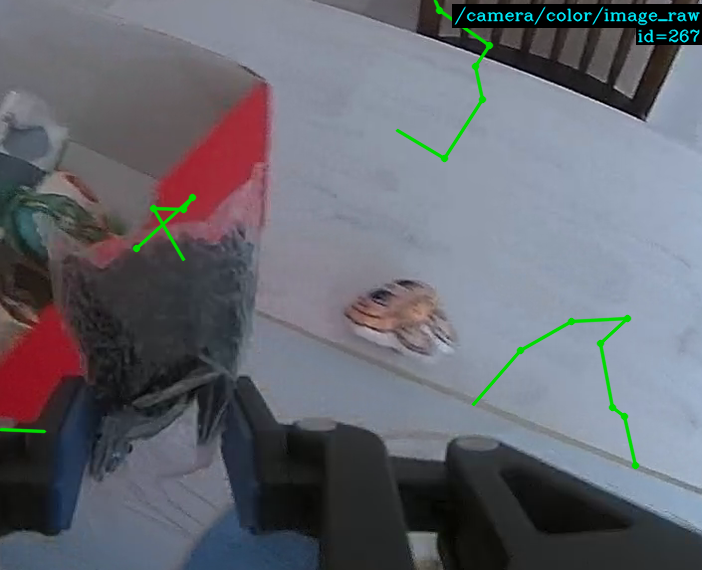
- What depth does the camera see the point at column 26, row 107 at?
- 38.3 centimetres
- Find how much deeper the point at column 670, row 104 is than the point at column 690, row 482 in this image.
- 87.6 centimetres
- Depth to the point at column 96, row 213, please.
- 36.0 centimetres
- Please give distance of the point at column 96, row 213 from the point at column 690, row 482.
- 35.9 centimetres
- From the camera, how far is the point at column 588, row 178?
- 51.6 centimetres
